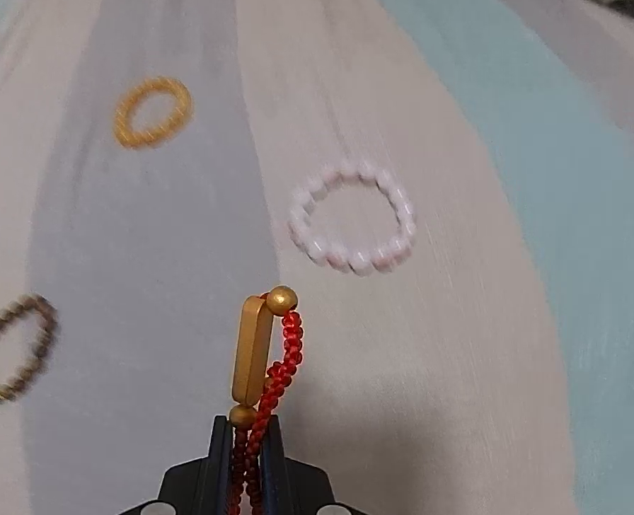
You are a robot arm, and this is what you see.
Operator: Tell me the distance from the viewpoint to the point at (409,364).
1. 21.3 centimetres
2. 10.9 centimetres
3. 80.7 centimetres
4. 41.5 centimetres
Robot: 1
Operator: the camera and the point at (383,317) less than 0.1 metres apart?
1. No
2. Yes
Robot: 1
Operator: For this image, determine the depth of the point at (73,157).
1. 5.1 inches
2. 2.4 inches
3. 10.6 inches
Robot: 3
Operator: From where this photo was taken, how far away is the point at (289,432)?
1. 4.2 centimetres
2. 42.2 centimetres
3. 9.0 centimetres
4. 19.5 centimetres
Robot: 4
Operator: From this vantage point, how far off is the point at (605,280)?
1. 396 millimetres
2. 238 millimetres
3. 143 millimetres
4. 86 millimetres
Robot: 2
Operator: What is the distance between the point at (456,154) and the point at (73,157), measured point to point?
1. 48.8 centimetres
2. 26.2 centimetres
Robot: 2
